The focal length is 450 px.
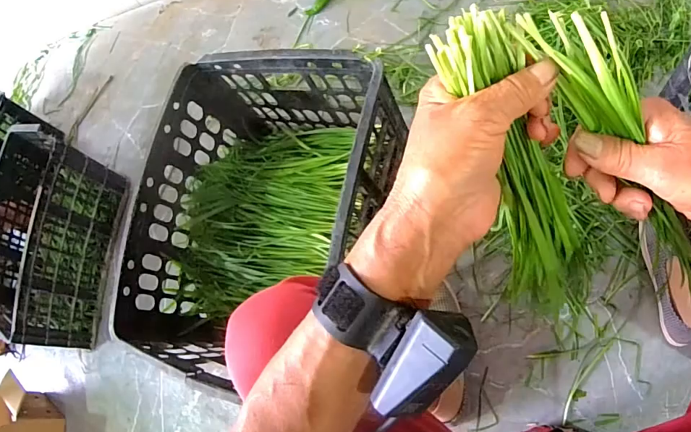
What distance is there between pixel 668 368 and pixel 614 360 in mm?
92

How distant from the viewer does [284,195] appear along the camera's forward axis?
0.722 meters

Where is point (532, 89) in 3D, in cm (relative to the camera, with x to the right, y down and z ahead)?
(9.5, -6.8, 21.1)

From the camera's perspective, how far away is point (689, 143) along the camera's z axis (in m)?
0.183

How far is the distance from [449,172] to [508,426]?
1.809 ft

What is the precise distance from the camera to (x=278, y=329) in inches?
12.29

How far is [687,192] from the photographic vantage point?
0.603ft

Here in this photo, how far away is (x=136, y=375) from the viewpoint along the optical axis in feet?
2.836

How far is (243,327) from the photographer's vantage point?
0.327 metres

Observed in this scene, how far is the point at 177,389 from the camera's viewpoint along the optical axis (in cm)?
81.4

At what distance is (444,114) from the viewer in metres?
0.218

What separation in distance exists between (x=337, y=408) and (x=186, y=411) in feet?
2.249

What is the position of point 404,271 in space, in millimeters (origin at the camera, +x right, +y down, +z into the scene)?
(31, 30, 235)

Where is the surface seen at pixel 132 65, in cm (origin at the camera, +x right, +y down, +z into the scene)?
(-63.8, -40.4, 111.5)

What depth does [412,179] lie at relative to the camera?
22.1cm

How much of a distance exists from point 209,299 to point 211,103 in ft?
1.069
